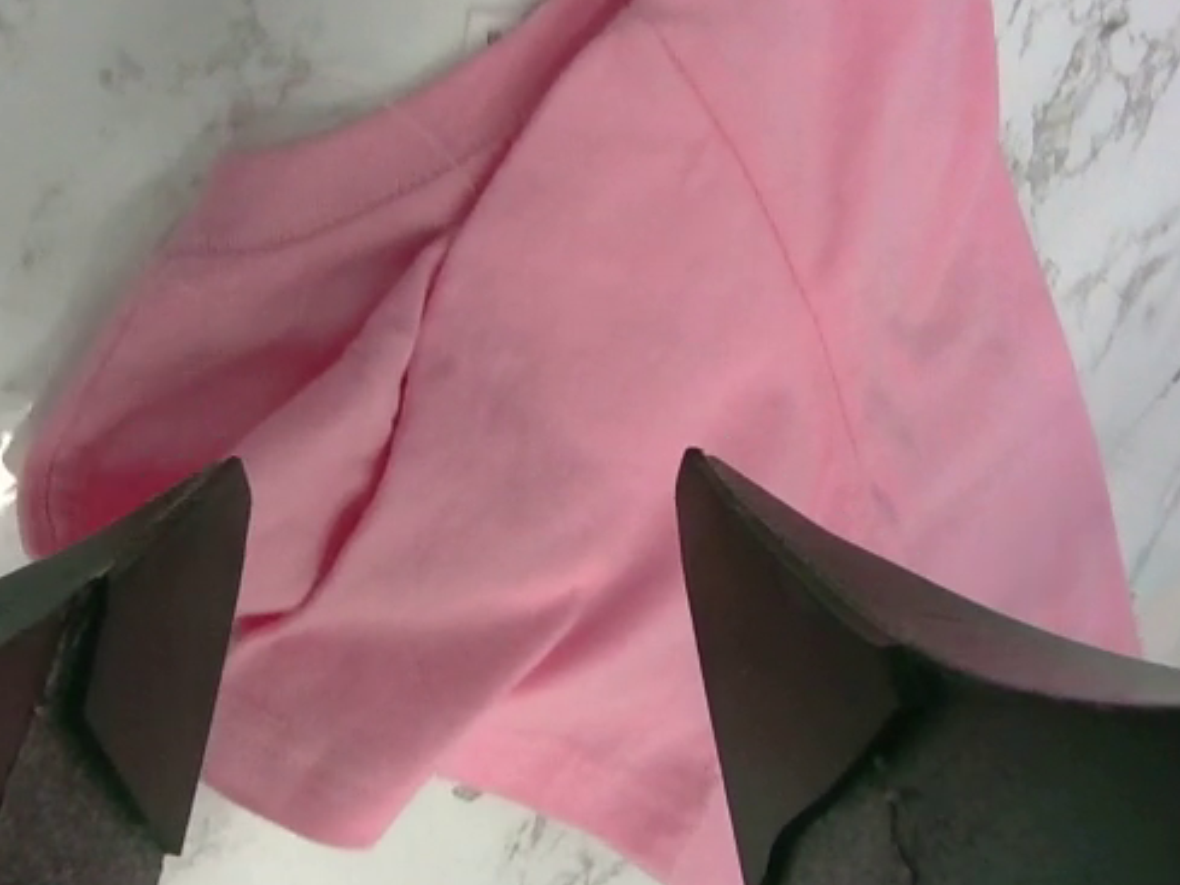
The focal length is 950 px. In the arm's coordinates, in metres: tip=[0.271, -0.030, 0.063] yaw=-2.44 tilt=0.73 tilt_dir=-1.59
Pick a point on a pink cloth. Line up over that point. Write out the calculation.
Pink cloth: pixel (713, 218)
Where the gripper would land: (362, 409)
Gap right in the image ≈ 0.094 m
Gap up in the image ≈ 0.024 m
Image right, in the arm's axes = (cos(yaw), sin(yaw)) = (cos(-2.44), sin(-2.44)) = (-0.764, -0.645)
Image up, in the arm's axes = (-sin(yaw), cos(yaw)) = (0.645, -0.764)
Move = gap right × image right + gap up × image up = 0.094 × (-0.764, -0.645) + 0.024 × (0.645, -0.764) = (-0.056, -0.079) m
New position = tip + move = (0.271, -0.030) + (-0.056, -0.079) = (0.215, -0.109) m
Length of the move = √((-0.056)² + (-0.079)²) = 0.097 m
Already lined up (within 0.02 m)? 0.097 ≥ 0.02, so no
